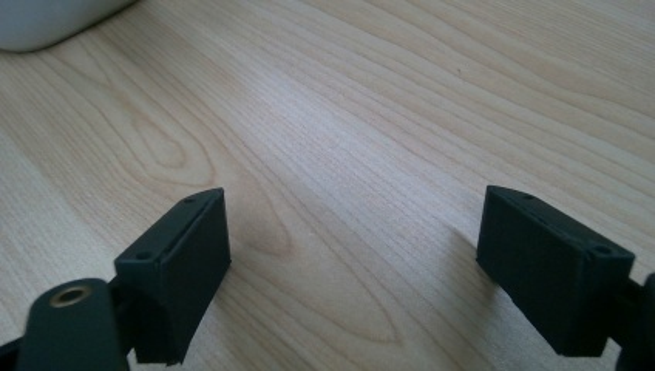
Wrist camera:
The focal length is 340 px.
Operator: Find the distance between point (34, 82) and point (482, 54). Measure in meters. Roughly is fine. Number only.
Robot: 0.19
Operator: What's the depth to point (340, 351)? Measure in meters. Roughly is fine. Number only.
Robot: 0.09
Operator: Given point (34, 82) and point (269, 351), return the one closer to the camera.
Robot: point (269, 351)
